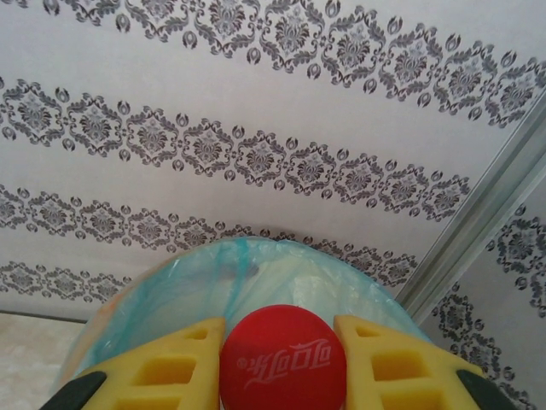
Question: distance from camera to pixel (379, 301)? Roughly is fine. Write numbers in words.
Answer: thirty-one centimetres

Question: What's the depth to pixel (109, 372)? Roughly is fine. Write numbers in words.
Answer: six centimetres

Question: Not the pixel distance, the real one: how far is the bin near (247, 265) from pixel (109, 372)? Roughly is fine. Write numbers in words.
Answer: twenty-six centimetres

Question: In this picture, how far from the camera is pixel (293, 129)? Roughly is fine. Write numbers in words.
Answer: thirty-six centimetres

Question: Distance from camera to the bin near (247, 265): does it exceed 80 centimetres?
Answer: no

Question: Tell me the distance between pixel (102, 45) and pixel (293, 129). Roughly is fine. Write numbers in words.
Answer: twenty centimetres

